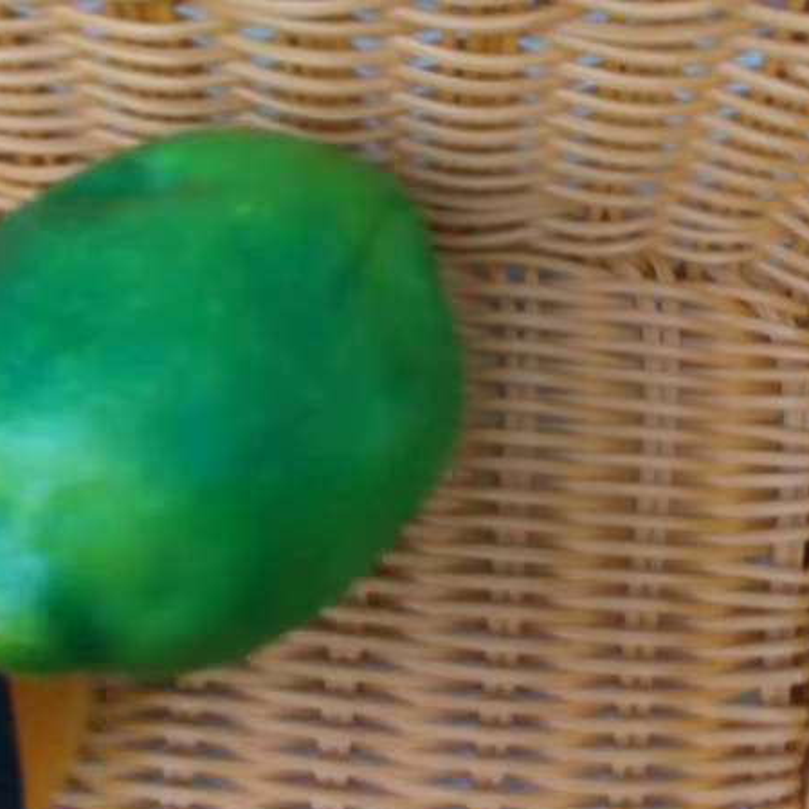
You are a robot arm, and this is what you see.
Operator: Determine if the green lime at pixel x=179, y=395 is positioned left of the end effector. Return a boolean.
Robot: true
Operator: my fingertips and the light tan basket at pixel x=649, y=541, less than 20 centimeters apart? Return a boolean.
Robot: true
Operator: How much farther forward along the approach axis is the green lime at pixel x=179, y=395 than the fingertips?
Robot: 0.028 meters
